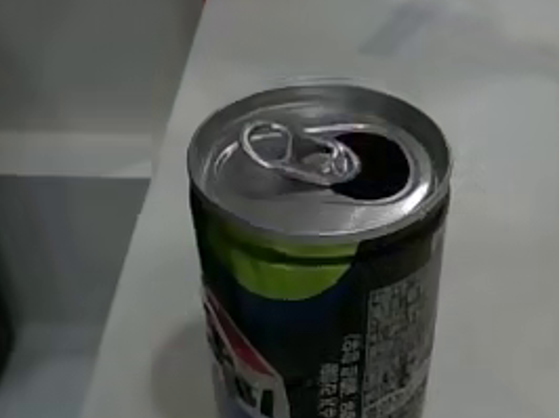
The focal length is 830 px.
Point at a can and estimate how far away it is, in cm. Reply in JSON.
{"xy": [322, 240], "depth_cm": 14.4}
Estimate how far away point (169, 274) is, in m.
0.272
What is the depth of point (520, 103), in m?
0.380
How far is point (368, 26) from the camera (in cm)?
42.7
